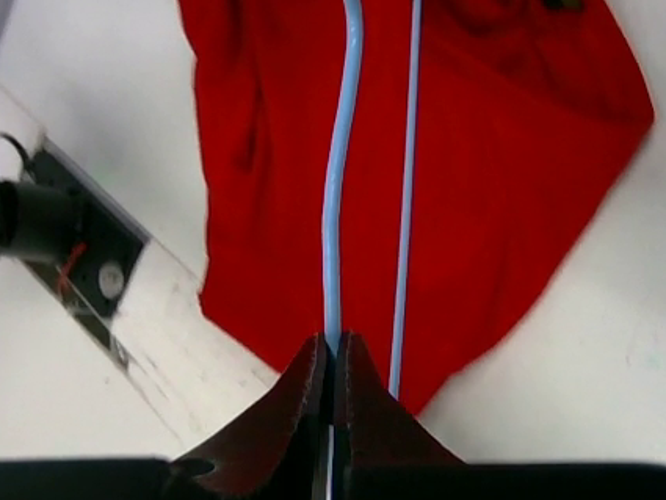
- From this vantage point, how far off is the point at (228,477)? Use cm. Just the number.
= 7
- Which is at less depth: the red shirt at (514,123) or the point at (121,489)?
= point at (121,489)
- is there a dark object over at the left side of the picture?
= yes, there's a dark piece of equipment at the left edge.
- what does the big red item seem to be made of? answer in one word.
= fabric
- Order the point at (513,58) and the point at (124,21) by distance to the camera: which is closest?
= point at (513,58)
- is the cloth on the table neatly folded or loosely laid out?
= it's loosely laid out, with some wrinkles and bunching near the top.
